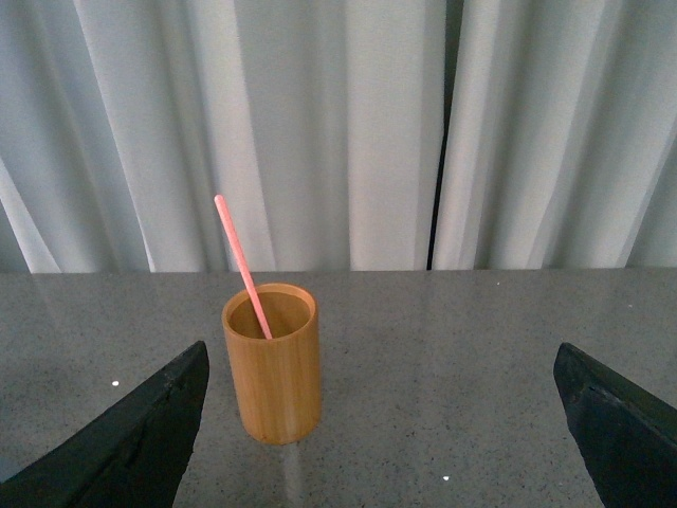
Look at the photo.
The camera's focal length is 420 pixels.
The image puts the spot at pixel (239, 21) at a depth of 46.2 cm.
The spot at pixel (444, 204) has a depth from the camera of 60.2 cm.
Along the camera's viewing axis, the holder at (274, 364) is 33.8 cm out.
Measured from the camera, the spot at pixel (325, 409) is 42.5 cm away.
The camera's distance to the spot at pixel (63, 48) comes out to 53.4 cm.
The estimated distance from the holder at (274, 364) to the spot at pixel (63, 48) is 50.5 cm.
In this image, the depth of the spot at pixel (56, 207) is roughly 60.7 cm.
The spot at pixel (74, 162) has a depth from the camera of 60.7 cm.
